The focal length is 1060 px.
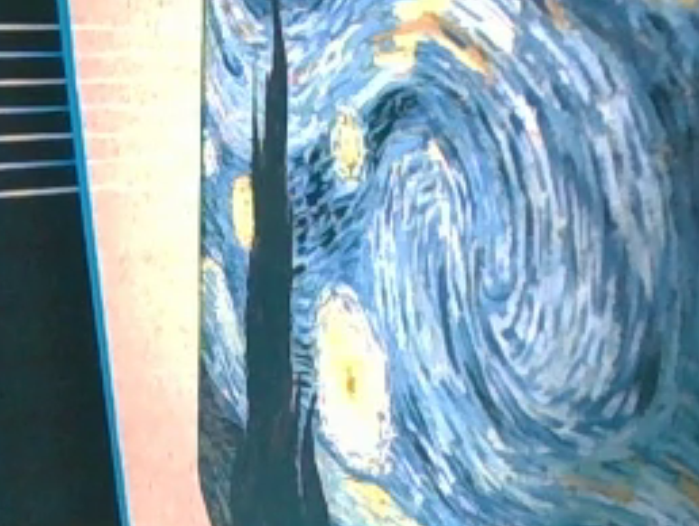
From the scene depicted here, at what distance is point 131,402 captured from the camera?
2.054ft

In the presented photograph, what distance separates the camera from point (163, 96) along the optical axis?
1.594 feet

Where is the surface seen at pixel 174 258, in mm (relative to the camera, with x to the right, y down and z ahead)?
(-80, -1, 500)

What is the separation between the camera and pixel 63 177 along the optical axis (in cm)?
74.6

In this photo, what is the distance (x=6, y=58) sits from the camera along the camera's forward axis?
0.735m

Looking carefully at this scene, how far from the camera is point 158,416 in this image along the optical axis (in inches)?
22.21

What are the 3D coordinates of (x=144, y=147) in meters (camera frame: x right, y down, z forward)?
(-0.098, -0.055, 0.527)

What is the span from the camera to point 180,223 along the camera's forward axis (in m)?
0.483

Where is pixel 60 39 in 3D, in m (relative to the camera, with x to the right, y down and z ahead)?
(-0.195, -0.151, 0.749)

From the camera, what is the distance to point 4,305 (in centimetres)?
72.7

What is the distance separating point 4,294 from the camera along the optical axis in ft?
2.386

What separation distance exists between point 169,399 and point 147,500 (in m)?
0.104

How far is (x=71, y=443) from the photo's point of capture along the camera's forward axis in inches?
29.13
